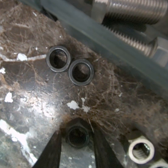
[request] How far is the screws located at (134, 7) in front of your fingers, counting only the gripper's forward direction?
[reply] 2.0 centimetres
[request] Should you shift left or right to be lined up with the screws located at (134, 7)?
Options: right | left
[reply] right
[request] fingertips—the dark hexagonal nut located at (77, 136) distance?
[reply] 0.4 centimetres
